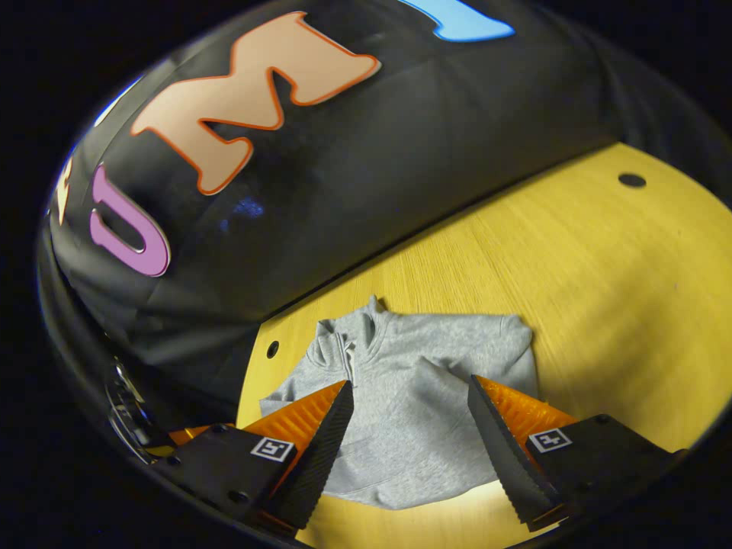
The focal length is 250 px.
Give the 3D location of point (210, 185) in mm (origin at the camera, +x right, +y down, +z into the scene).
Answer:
(-261, -162, 317)

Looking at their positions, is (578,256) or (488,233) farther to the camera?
(488,233)

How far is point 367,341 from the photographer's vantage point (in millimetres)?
348

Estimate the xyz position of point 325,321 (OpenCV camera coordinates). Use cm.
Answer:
(-8.1, 10.2, 46.5)

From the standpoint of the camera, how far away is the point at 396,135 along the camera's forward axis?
0.287 metres

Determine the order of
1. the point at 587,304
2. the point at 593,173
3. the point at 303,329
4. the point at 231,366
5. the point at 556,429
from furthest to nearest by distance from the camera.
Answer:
the point at 231,366
the point at 303,329
the point at 593,173
the point at 587,304
the point at 556,429

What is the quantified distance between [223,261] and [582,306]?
23.05 inches

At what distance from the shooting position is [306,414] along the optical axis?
0.098 m

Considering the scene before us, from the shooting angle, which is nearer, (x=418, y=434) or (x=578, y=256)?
(x=418, y=434)

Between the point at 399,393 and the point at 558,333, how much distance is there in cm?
20.1

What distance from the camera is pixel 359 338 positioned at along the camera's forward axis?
0.369m

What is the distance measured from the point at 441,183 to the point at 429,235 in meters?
0.142

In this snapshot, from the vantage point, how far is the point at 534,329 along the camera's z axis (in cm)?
22.2

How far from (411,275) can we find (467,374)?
0.793 ft

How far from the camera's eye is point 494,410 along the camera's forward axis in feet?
0.283

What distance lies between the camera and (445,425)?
18.3cm

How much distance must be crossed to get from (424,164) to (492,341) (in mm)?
284

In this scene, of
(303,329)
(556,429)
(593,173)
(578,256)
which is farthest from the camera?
(303,329)

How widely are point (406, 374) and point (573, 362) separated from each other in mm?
199

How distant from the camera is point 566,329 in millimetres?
193

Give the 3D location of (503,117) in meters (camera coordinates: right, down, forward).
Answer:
(0.186, -0.266, 0.243)

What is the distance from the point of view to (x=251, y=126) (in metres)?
0.262

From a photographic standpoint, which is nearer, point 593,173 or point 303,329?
point 593,173
